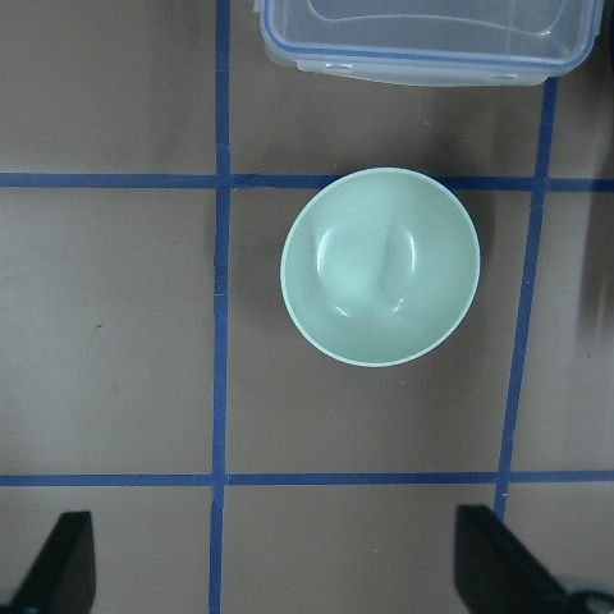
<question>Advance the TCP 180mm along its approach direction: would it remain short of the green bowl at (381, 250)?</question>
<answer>Yes</answer>
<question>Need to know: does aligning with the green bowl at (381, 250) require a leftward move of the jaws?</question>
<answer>No</answer>
